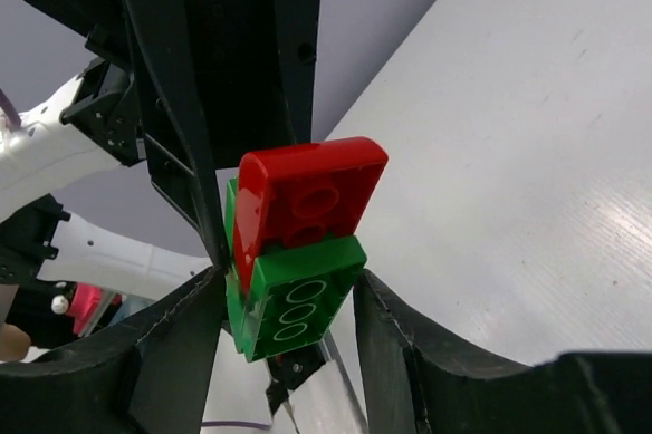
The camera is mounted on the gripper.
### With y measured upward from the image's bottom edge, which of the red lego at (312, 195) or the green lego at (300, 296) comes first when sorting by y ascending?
the green lego

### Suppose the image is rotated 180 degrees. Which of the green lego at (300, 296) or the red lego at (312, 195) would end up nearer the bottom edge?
the red lego

